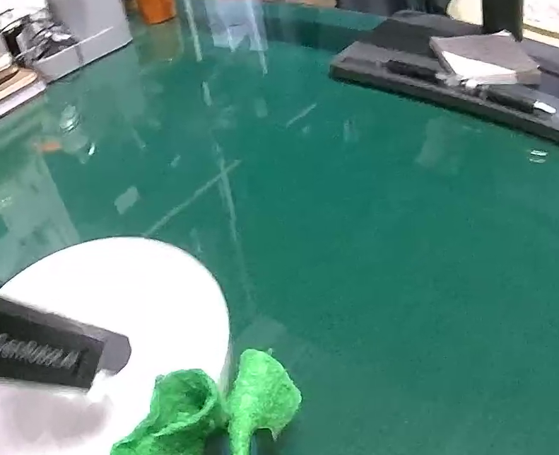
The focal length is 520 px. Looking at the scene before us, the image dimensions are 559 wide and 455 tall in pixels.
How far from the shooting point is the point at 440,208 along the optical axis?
0.952 ft

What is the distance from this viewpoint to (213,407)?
118 mm

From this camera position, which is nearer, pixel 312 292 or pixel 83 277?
pixel 83 277

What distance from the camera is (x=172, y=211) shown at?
1.026ft

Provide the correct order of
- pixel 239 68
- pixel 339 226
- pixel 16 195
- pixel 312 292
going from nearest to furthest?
pixel 312 292 < pixel 339 226 < pixel 16 195 < pixel 239 68

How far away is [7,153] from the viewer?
1.331 feet

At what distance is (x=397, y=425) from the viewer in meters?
0.193

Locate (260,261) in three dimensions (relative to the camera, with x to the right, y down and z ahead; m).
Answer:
(-0.010, 0.017, 0.271)

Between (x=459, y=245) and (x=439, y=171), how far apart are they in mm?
67

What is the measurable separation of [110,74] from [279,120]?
0.726 ft

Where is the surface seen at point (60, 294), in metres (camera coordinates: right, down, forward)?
(-0.091, 0.026, 0.205)

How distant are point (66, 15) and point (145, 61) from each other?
134 millimetres

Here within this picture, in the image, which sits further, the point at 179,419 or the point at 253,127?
the point at 253,127

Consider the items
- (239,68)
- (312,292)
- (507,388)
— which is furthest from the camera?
(239,68)

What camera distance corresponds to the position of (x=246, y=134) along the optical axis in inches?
14.64

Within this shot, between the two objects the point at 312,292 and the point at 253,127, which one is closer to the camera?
the point at 312,292

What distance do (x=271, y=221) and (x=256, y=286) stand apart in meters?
0.050

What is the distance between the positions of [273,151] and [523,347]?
0.204m

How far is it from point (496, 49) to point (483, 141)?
0.119 meters

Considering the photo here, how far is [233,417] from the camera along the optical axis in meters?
0.136

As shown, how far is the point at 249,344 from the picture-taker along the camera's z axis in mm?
231

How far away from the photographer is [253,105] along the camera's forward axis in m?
0.403

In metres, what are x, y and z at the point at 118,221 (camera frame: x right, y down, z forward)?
(-0.098, -0.005, 0.311)
